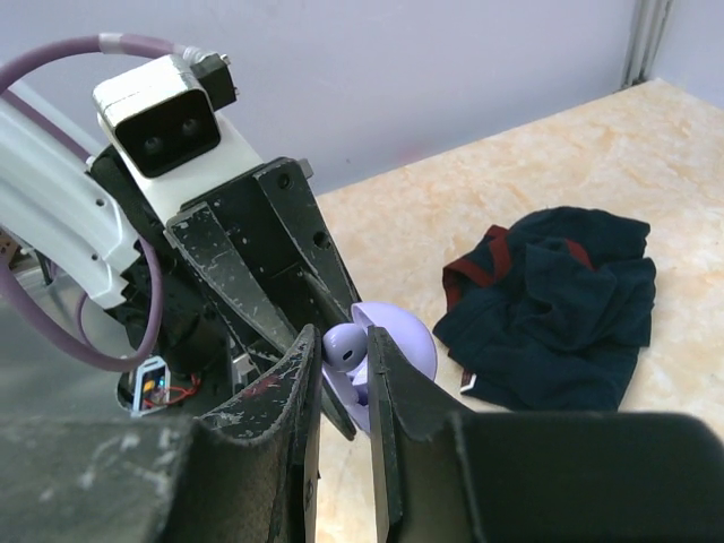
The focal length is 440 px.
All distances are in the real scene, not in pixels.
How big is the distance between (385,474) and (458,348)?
354 mm

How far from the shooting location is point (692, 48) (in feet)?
2.156

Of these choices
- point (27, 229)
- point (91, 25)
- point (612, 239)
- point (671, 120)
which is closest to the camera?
point (27, 229)

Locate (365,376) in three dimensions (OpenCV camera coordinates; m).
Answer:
(0.001, 0.034, 0.151)

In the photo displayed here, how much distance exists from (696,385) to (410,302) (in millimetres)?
279

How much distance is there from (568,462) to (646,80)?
0.921 m

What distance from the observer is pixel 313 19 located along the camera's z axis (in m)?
0.592

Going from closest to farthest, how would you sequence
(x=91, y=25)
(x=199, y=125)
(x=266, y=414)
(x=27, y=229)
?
(x=266, y=414) → (x=199, y=125) → (x=27, y=229) → (x=91, y=25)

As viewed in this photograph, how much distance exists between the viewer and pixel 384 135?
0.734m

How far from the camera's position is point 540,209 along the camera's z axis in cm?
57.1

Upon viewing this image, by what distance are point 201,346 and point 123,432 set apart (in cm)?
47.4

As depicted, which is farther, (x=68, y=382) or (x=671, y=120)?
(x=671, y=120)

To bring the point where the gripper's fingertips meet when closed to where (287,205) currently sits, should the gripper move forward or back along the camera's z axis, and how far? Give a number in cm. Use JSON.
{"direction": "forward", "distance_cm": 5.6}

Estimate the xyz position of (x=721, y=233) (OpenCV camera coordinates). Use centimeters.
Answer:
(39.8, -4.6, 48.5)

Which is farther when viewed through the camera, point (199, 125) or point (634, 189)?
point (634, 189)

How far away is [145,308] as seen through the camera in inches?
15.67

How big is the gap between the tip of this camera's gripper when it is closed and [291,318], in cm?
8.9

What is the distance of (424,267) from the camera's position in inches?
21.52

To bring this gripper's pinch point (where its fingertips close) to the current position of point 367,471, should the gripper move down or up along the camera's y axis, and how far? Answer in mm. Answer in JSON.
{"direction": "down", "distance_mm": 156}

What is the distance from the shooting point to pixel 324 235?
208 millimetres

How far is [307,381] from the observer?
0.329 feet

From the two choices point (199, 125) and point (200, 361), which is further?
point (200, 361)

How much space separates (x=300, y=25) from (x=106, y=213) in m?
0.400

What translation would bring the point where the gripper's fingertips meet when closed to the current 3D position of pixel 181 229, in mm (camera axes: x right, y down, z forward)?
(-75, -40, 44)

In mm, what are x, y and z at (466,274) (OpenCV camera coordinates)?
(115, -1, 486)

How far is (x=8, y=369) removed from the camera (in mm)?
580

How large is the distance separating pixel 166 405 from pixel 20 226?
0.773 feet
